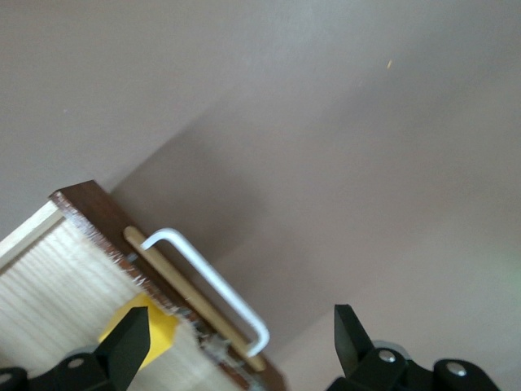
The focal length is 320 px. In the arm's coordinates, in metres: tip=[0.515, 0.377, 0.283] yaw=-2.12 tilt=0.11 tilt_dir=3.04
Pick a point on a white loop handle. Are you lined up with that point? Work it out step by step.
White loop handle: pixel (171, 235)
Going straight down, the gripper lands at: (243, 196)
Gap right in the image: about -0.067 m
Gap up in the image: about -0.005 m
Image right, in the arm's axes = (cos(yaw), sin(yaw)) = (cos(-2.12), sin(-2.12)) = (-0.522, -0.853)
Image up, in the arm's axes = (-sin(yaw), cos(yaw)) = (0.853, -0.522)
Move = gap right * image right + gap up * image up = -0.067 * (-0.522, -0.853) + (-0.005) * (0.853, -0.522) = (0.031, 0.060) m
Target = tip + move = (0.515, 0.377) + (0.031, 0.060) = (0.546, 0.437) m
Length of the move = sqrt(0.031^2 + 0.060^2) = 0.068 m
Lined up (within 0.02 m)? 0.068 >= 0.02, so no
